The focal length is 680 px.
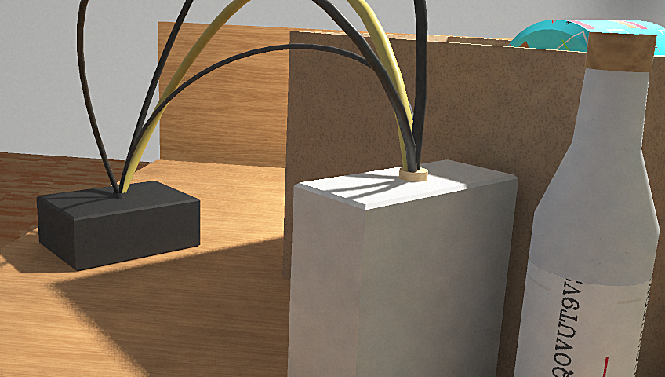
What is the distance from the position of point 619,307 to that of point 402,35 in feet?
1.260

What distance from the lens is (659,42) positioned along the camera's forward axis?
0.455 meters

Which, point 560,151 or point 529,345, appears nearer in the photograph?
point 529,345

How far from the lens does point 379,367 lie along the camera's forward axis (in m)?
0.350

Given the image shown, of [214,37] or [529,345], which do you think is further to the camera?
[214,37]

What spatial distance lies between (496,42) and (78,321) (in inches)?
17.33

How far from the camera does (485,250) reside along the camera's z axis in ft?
1.290

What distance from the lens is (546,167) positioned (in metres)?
0.396

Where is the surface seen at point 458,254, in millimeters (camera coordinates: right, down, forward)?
(70, 36, 375)

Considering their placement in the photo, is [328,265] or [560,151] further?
[560,151]

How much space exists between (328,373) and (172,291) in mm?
261

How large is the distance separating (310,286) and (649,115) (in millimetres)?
208

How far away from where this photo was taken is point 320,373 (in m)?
0.359

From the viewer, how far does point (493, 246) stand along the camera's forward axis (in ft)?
1.304

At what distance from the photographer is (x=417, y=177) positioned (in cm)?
36.9

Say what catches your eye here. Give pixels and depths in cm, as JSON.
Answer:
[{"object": "bottle", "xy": [594, 228], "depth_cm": 31.8}]

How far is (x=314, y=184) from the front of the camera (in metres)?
0.352

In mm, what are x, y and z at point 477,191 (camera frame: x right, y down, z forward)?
(81, 2, 375)
